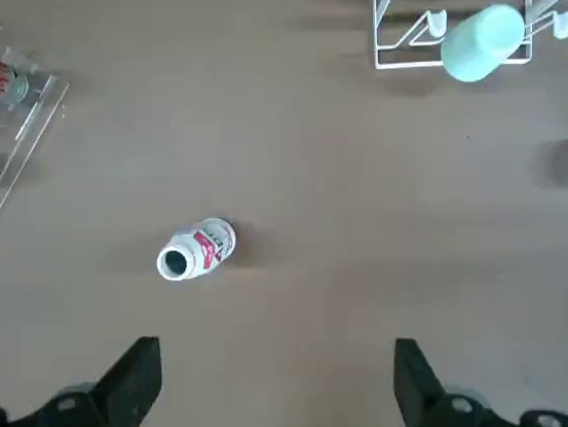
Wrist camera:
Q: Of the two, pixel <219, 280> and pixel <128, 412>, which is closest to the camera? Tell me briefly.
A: Pixel <128, 412>.
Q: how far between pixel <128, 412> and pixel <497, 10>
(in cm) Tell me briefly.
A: About 50 centimeters apart.
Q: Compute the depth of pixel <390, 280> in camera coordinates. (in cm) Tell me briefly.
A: 61 centimeters from the camera.
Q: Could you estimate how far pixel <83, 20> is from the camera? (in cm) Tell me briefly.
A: Estimated at 61 centimeters.
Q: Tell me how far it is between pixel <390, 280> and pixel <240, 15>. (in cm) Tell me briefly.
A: Close to 46 centimeters.
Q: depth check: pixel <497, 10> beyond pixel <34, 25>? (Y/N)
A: N
